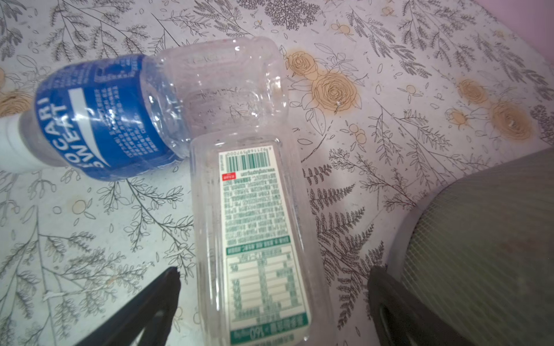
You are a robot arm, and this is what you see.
Please give the horizontal and the vertical move that line up the jaws with the bottle at (104, 123). Answer in m.
0.078 m left; 0.064 m up
you're the gripper. is the white printed label at (268, 309) less than 0.052 m from your fingertips? (yes/no)
yes
